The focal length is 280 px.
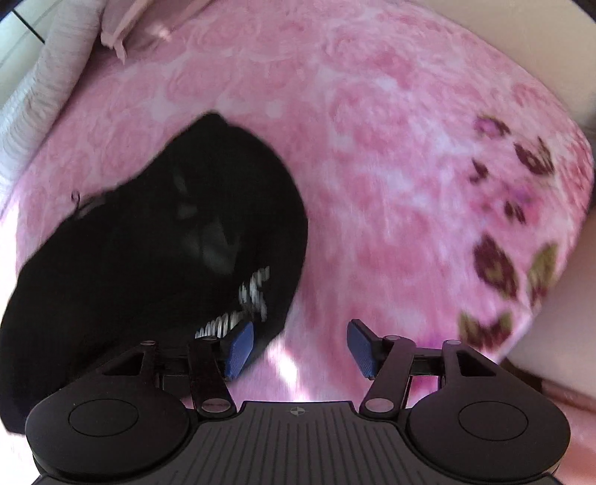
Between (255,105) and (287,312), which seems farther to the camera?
(255,105)

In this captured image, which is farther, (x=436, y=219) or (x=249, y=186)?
(x=249, y=186)

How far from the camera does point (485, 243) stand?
0.21 metres

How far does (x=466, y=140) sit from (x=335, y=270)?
7.67 inches

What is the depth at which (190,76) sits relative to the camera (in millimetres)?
336

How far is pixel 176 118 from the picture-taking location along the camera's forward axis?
1.050ft

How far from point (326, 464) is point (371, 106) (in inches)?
12.14

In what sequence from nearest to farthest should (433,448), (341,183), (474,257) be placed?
(433,448) → (474,257) → (341,183)

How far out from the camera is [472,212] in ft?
0.71

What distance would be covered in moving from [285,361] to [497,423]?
0.647 feet

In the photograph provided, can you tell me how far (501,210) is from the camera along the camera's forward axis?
0.21 m

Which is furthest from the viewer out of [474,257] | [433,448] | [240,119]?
[240,119]

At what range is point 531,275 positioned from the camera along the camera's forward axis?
193 mm

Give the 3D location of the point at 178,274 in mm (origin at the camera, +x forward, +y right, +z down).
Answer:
(260, -120, 13)

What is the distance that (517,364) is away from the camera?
0.18 m

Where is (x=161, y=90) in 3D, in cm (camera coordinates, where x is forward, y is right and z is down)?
(34.3, -21.7, -26.9)

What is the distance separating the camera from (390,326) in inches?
8.44

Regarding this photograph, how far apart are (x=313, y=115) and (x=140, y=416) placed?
30.1 cm

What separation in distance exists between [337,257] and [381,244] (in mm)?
40

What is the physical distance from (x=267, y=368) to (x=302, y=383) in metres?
0.03

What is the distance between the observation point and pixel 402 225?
0.23m

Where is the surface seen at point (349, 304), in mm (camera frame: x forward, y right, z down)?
(226, 41, 36)

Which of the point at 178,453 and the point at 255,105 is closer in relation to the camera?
the point at 178,453
